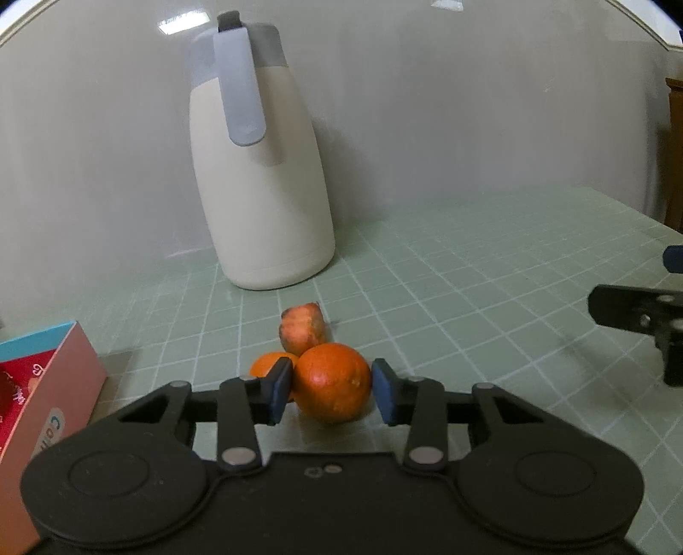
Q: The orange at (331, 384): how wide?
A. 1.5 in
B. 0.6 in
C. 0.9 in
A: A
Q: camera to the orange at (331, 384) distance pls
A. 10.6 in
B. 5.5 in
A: B
